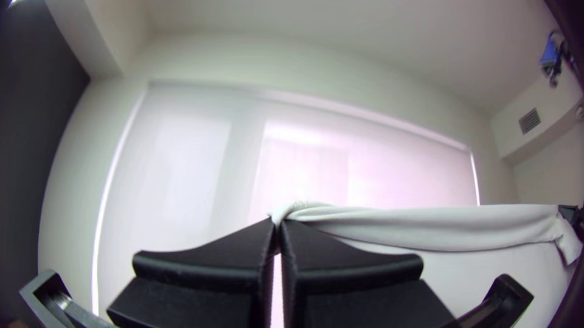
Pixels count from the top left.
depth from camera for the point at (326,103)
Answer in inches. 31.4 inches from the camera.
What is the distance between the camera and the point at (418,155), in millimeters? Estimated at 786 millimeters.
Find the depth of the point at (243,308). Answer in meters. Roughly 0.035 meters.
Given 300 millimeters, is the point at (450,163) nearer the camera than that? no
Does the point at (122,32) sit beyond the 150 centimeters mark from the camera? no
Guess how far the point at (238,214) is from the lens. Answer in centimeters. Maybe 67.0 centimeters.
